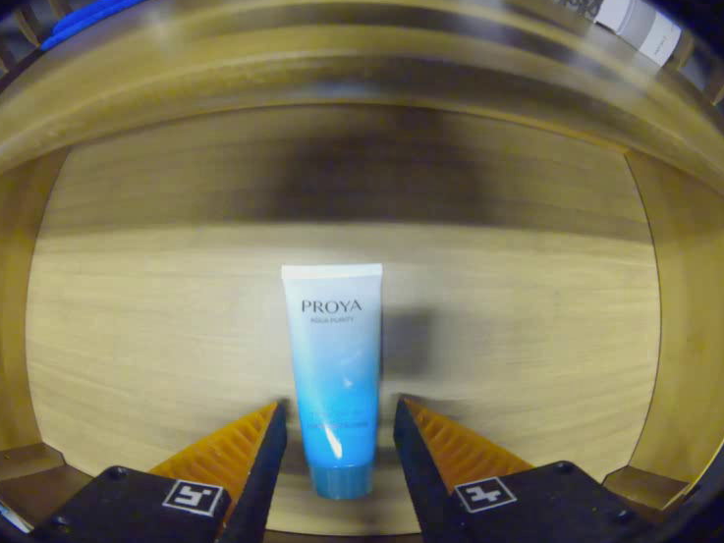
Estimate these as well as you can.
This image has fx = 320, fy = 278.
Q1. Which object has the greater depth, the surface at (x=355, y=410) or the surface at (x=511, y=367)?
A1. the surface at (x=511, y=367)

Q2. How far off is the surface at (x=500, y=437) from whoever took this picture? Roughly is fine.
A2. 0.14 m

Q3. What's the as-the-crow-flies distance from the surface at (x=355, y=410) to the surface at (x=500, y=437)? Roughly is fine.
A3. 0.10 m

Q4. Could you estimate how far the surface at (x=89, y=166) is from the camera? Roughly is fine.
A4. 0.15 m

